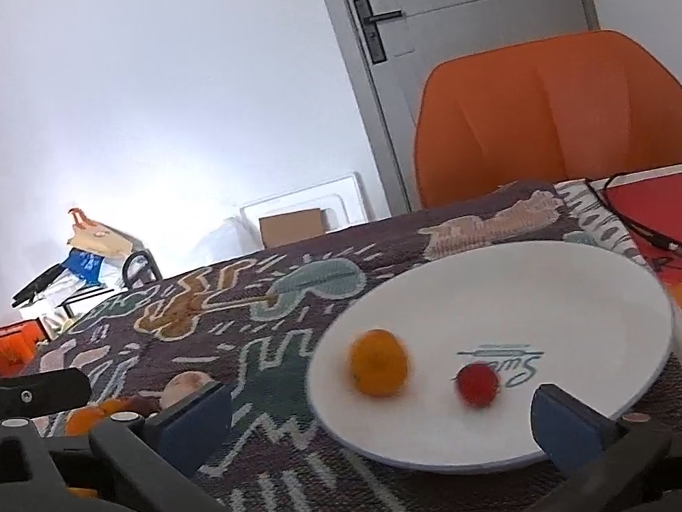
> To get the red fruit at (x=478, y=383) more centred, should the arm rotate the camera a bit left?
no
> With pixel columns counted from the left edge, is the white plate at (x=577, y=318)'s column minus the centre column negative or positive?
positive
